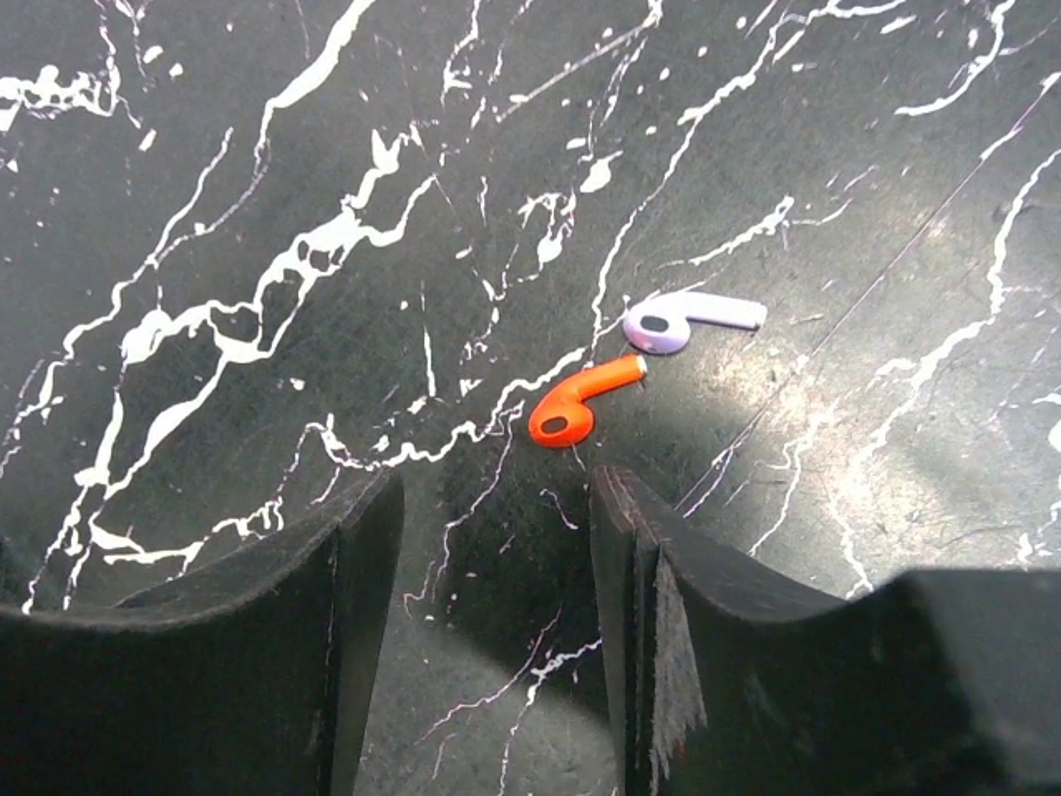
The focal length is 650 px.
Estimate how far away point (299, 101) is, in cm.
19.4
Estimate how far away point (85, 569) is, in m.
0.20
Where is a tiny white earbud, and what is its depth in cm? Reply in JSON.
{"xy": [657, 322], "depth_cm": 14.7}
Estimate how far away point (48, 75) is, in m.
0.22
